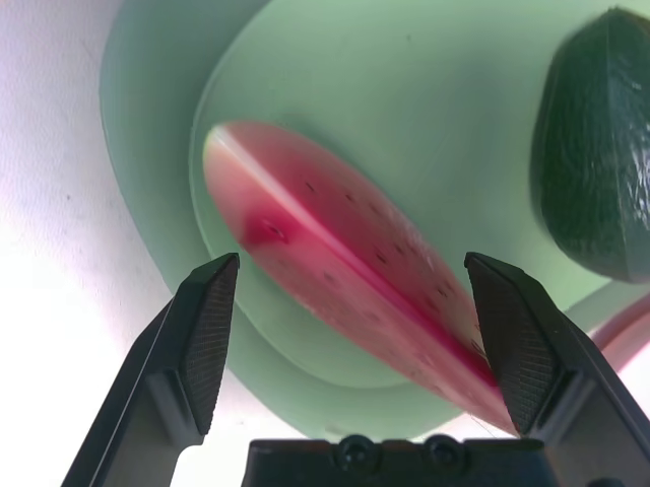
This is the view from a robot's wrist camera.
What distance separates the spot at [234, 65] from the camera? 12.9cm.
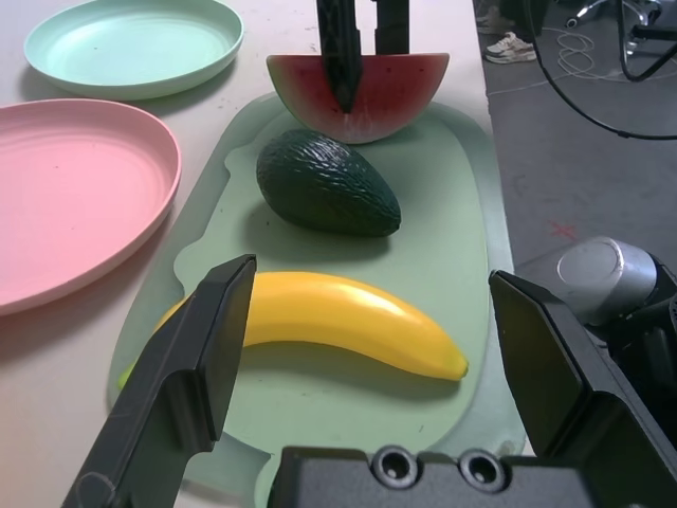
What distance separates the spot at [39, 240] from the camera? 24.4cm.
